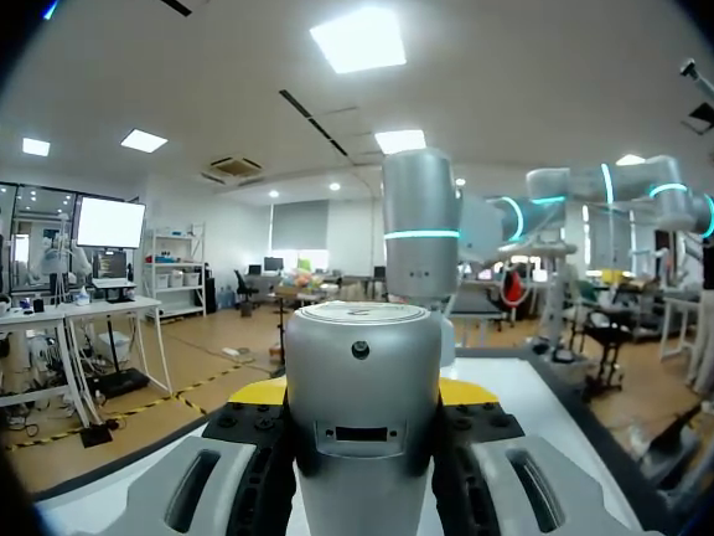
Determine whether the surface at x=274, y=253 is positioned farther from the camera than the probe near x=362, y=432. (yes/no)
yes
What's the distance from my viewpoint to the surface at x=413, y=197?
0.30 meters
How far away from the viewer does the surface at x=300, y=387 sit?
0.07 meters
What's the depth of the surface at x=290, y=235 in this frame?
5.71 meters
